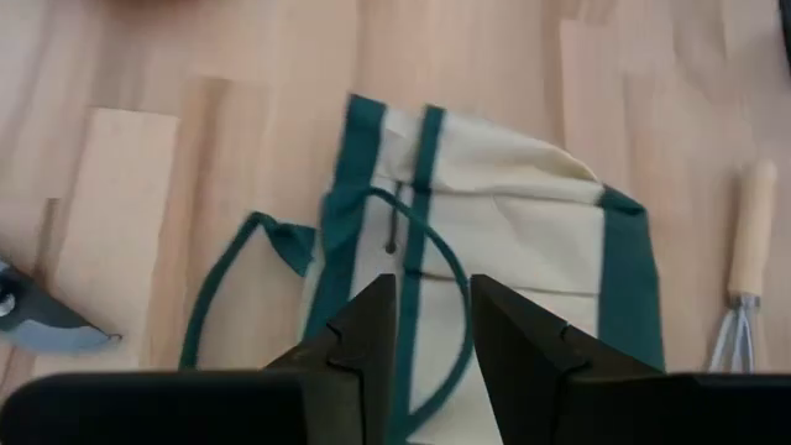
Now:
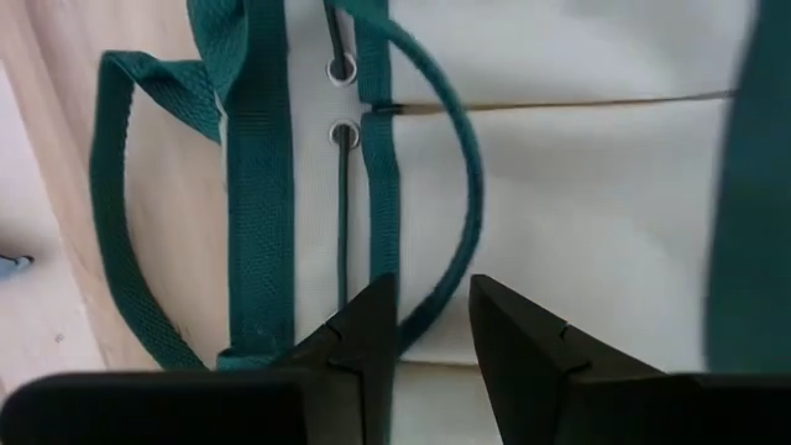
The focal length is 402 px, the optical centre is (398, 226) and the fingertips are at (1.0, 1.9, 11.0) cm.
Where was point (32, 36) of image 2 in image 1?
[193, 193]
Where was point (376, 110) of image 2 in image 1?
[407, 277]
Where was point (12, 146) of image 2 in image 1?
[146, 253]
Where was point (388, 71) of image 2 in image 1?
[421, 253]
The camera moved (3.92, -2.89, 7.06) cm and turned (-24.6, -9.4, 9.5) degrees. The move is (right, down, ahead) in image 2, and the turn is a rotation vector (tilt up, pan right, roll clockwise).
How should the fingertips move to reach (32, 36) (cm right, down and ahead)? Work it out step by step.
Same point in image 1: (193, 193)
Lens distortion: small
Corrected for the turn = (193, 193) rotated by (24.6, 9.4, -9.5) degrees = (235, 44)
Disparity in x = 235 - 32 = 203 px
Pixels from centre = 235 - 398 = -163 px
Depth = (focal length * move right - pixels from centre * move ahead) / disparity = (402 * 3.92 - (-163) * 7.06) / 203 = (1575.84 - (-1150.78)) / 203 = 2726.62 / 203 = 13.4 cm
Right of the camera ~ -12.4 cm
Down from the camera ~ -6.4 cm
Offset = (right, down, depth) - fingertips = (-12.4, -6.4, 13.4) - (1.0, 1.9, 11.0) = (-13.4, -8.3, 2.4) cm
Between the fingers? no
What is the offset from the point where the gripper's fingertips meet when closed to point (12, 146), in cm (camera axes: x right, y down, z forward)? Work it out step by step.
Same point in image 1: (146, 253)
Lens distortion: small
Corrected for the turn = (146, 253) rotated by (24.6, 9.4, -9.5) degrees = (215, 115)
Disparity in x = 215 - 12 = 203 px
Pixels from centre = 215 - 398 = -183 px
Depth = (focal length * move right - pixels from centre * move ahead) / disparity = (402 * 3.92 - (-183) * 7.06) / 203 = (1575.84 - (-1291.98)) / 203 = 2867.82 / 203 = 14.1 cm
Right of the camera ~ -13.7 cm
Down from the camera ~ -2.8 cm
Offset = (right, down, depth) - fingertips = (-13.7, -2.8, 14.1) - (1.0, 1.9, 11.0) = (-14.7, -4.7, 3.1) cm
Between the fingers? no
